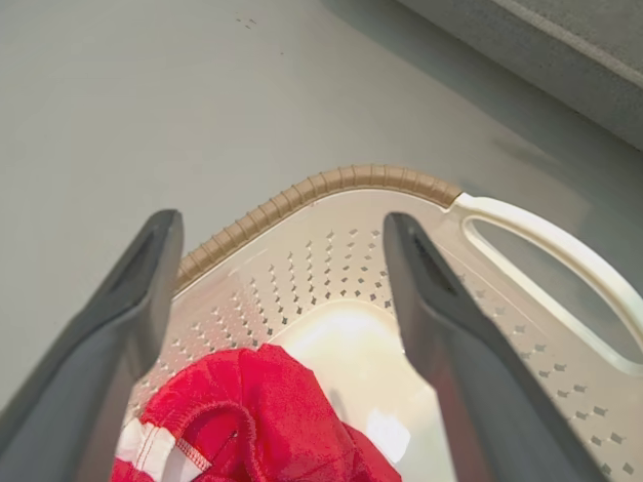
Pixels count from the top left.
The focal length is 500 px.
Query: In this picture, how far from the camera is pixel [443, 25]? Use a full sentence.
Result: The z-distance from the camera to pixel [443, 25] is 42.3 cm.
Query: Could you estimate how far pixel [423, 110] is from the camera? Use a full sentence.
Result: Pixel [423, 110] has a depth from the camera of 45.7 cm.
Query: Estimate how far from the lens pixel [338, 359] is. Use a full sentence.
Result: The distance between the lens and pixel [338, 359] is 35.3 cm.
